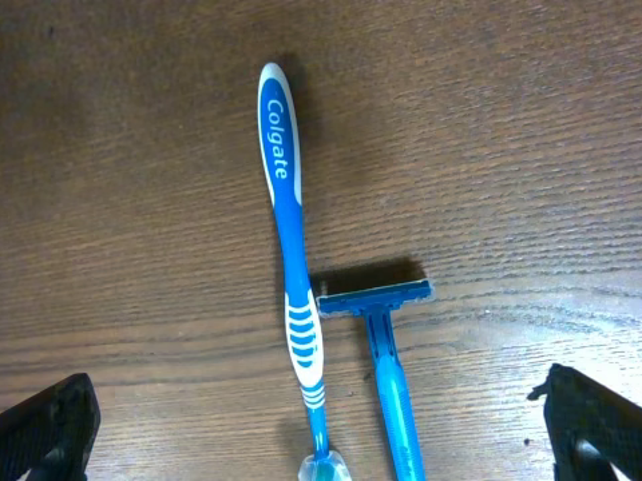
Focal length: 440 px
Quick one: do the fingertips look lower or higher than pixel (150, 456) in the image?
Higher
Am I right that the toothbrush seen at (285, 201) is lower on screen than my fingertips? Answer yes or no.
No
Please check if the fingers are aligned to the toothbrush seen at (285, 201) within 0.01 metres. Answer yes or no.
No
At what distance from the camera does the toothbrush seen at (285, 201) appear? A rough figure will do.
About 0.15 metres
